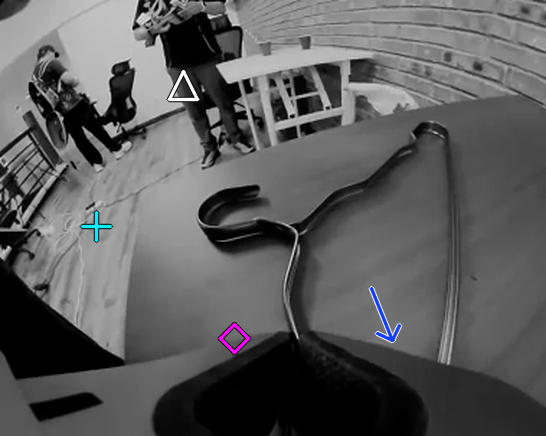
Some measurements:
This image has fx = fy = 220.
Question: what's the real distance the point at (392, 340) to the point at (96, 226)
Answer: approximately 2.20 metres

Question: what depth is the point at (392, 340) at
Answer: approximately 0.09 metres

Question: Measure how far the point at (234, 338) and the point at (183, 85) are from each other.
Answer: approximately 1.79 metres

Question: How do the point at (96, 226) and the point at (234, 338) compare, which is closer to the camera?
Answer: the point at (234, 338)

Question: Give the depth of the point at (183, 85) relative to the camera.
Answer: approximately 1.42 metres

